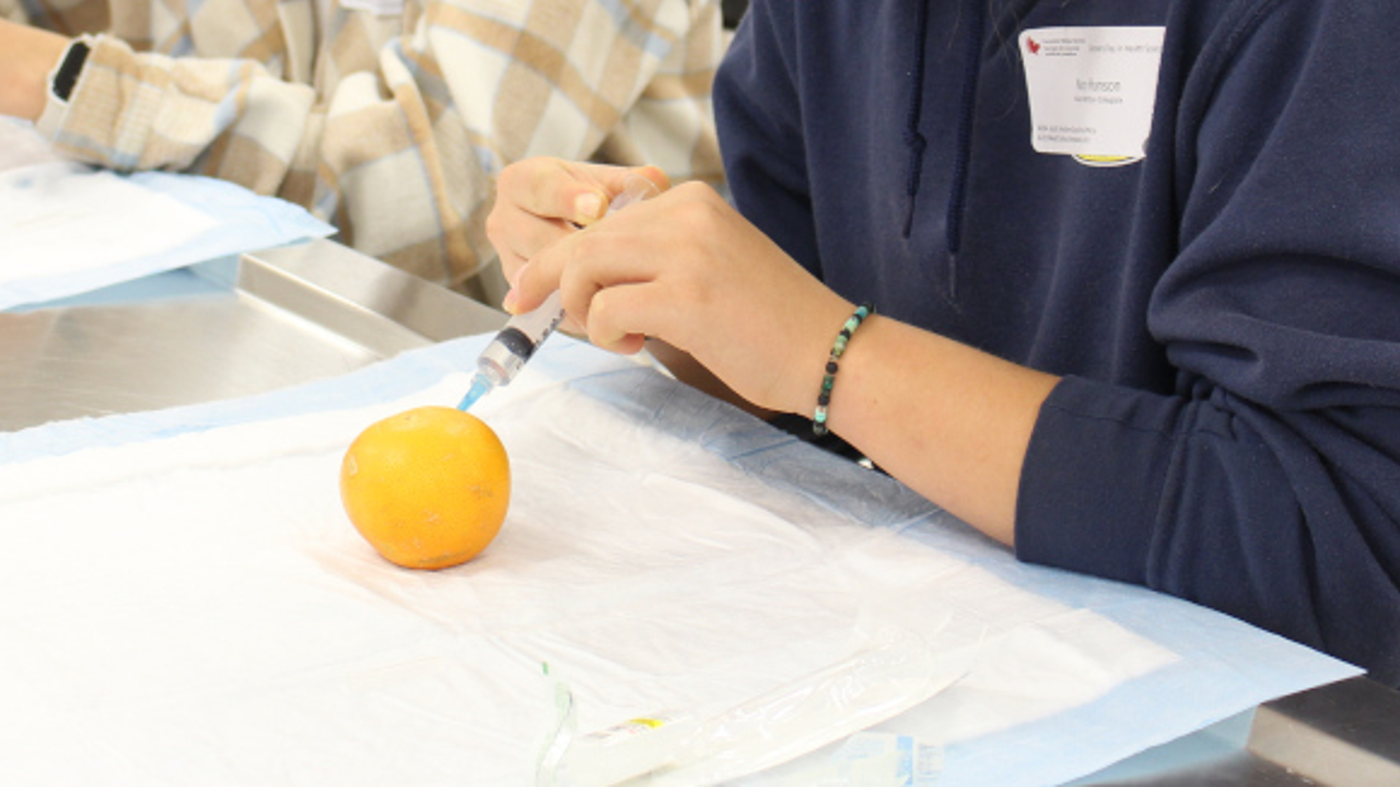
With the gripper opened to 0.05 m, will the orange at [428, 486] fit between the fingers? (yes/no)
=> no
At what distance from the camera does the orange at [428, 486] appear? A rough figure will do.
=> about 1.5 m
